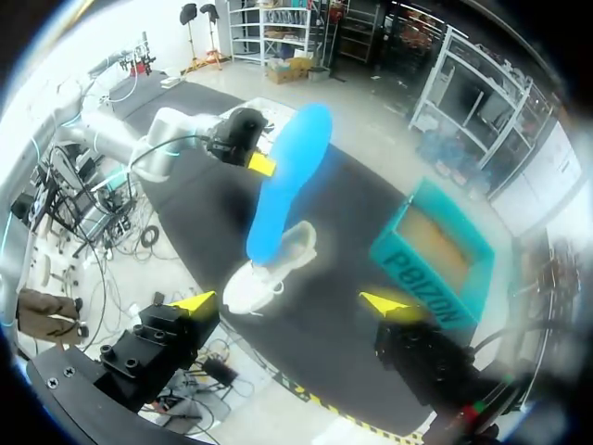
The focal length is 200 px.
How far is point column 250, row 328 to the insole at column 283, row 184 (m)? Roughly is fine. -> Around 0.4 m.
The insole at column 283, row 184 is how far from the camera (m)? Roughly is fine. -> Around 0.3 m.
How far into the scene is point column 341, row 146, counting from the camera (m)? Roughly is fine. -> Around 1.9 m.
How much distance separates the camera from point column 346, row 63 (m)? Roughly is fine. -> Around 3.5 m.
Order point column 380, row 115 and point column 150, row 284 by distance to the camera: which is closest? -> Point column 150, row 284.
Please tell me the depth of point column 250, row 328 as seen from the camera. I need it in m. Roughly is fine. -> Around 0.4 m.
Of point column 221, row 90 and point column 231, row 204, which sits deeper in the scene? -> Point column 221, row 90.
